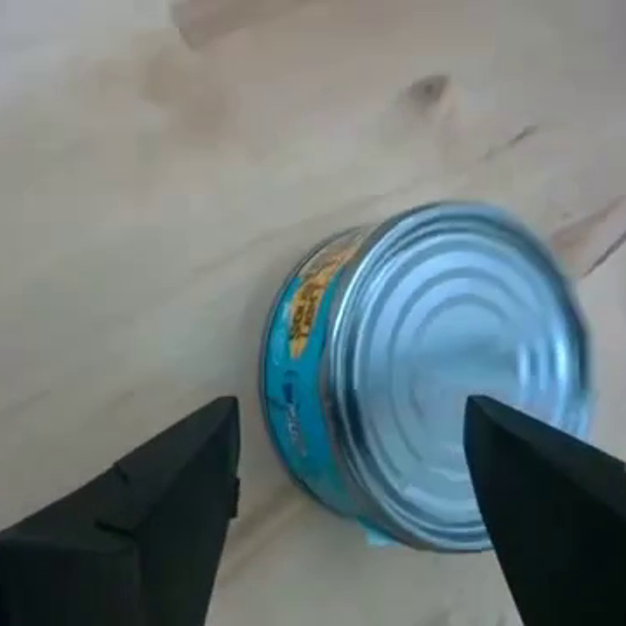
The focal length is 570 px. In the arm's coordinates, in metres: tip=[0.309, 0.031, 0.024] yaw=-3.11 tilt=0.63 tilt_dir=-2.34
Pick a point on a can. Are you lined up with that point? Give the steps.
Can: at (442, 376)
Spot straight below the gripper: (344, 414)
Error right in the picture ~ 0.026 m
Error up in the picture ~ 0.007 m
Picture right, in the arm's axes = (cos(yaw), sin(yaw)) = (cos(-3.11), sin(-3.11)) = (-1.000, -0.032)
Picture up, in the arm's axes = (-sin(yaw), cos(yaw)) = (0.032, -1.000)
Move = error right * picture right + error up * picture up = 0.026 * (-1.000, -0.032) + 0.007 * (0.032, -1.000) = (-0.026, -0.008) m
New position = tip + move = (0.309, 0.031) + (-0.026, -0.008) = (0.283, 0.023) m
Distance to move = sqrt((-0.026)**2 + (-0.008)**2) = 0.027 m
Lined up (within 0.02 m)? 0.027 >= 0.02, so no
